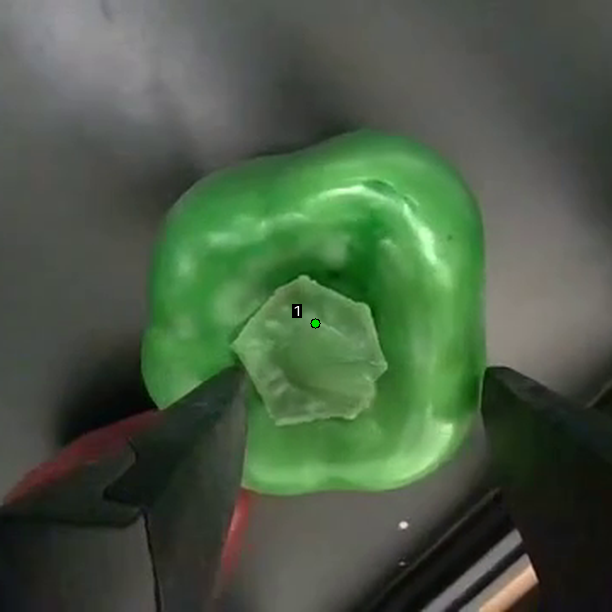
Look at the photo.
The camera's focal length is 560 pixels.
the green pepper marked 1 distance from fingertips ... 2.0 centimeters
